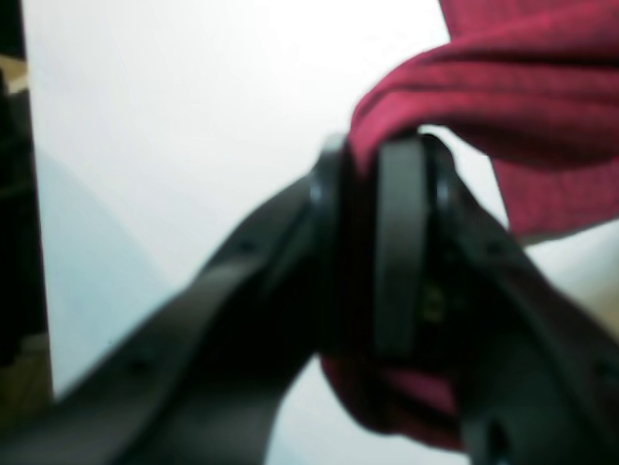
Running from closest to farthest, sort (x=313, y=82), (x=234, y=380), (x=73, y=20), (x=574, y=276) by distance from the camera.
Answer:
(x=234, y=380) → (x=574, y=276) → (x=313, y=82) → (x=73, y=20)

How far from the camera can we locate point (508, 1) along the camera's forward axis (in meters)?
0.20

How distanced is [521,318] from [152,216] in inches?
10.37

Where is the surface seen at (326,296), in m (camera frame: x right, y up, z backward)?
(0.003, -0.011, -0.095)

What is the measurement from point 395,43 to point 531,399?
0.19 metres

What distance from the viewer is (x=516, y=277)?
0.08m

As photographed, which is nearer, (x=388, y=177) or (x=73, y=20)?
(x=388, y=177)

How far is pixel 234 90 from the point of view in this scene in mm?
275

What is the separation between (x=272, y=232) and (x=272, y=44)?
19.5 centimetres

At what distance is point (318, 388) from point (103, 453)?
19.4 cm

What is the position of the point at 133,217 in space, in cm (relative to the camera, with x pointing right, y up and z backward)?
(-9.8, 0.9, -31.6)

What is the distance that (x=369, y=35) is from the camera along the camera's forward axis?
23.2cm

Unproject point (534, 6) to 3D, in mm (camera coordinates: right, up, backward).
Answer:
(87, 88, -193)

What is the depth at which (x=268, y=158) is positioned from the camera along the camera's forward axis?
0.854 ft

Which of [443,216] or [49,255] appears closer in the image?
[443,216]

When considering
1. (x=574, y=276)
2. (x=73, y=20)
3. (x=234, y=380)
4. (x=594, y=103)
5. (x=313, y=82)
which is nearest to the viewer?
(x=234, y=380)

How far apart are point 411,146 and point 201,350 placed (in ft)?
0.19

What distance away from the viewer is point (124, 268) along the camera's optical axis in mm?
319

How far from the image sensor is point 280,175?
25.6cm

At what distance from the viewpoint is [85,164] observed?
13.56 inches

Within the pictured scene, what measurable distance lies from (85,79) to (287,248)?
306 mm

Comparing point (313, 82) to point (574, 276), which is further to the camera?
point (313, 82)

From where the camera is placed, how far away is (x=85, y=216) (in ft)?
1.12
